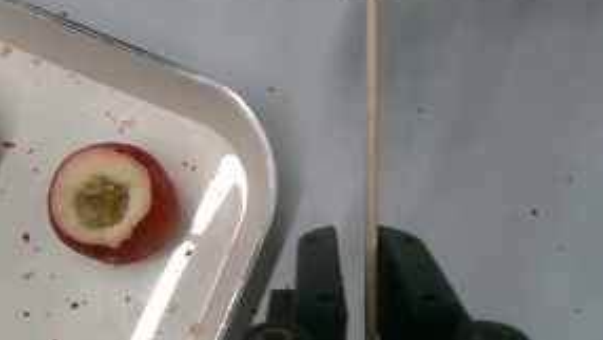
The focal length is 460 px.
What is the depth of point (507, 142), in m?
0.137
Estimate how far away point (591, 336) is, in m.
0.134
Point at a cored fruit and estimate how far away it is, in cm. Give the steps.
Location: (112, 208)
Edges: (113, 144), (113, 262)
Size in the image = 262 - 144 = 118 px
Actual size ≈ 2.9 cm
Distance = focal length · actual size / size in the image = 460 · 2.9 / 118 = 11.3 cm
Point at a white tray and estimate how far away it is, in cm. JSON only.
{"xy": [39, 332], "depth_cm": 12.7}
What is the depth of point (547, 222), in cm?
13.6
